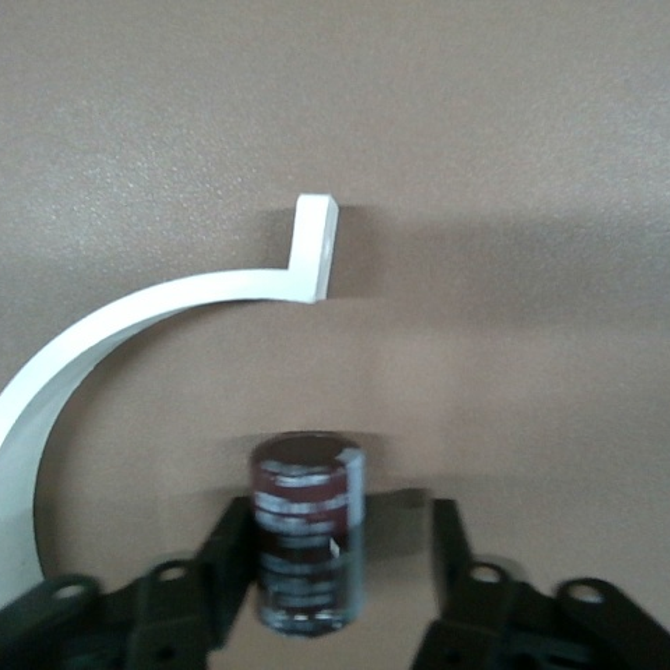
1. How long is the dark electrolytic capacitor physically (cm)? Answer in a sentence.
The longest measurement of the dark electrolytic capacitor is around 5.2 cm.
2. open gripper how much for the dark electrolytic capacitor (cm)? Answer in a sentence.
The physical width of the dark electrolytic capacitor comes out to 2.7 cm.
3. please estimate depth for the dark electrolytic capacitor
[cm] Answer in a sentence.
In this image, the depth of the dark electrolytic capacitor is roughly 13.1 cm.
